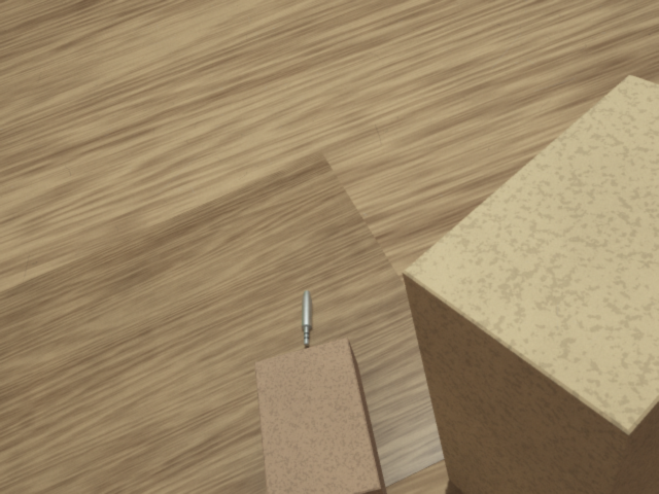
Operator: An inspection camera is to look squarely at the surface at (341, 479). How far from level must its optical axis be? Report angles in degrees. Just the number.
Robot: 90
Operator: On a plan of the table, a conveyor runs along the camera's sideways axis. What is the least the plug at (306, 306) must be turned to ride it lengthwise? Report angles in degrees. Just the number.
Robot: 89
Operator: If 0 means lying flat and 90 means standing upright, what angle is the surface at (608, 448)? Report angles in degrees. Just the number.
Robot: 90
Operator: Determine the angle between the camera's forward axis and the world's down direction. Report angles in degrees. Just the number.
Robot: 42
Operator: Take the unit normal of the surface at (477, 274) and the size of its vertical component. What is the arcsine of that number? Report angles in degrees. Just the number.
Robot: 90
